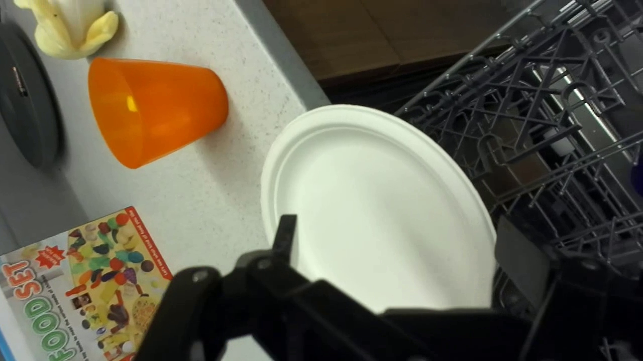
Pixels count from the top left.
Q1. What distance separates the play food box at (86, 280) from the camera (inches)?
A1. 17.8 in

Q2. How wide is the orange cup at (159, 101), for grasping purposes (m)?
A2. 0.065 m

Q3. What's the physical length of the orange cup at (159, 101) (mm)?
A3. 97 mm

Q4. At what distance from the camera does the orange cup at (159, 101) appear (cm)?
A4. 24.9 cm

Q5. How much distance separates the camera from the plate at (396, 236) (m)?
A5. 0.232 m

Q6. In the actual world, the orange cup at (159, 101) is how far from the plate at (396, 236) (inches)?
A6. 7.1 in

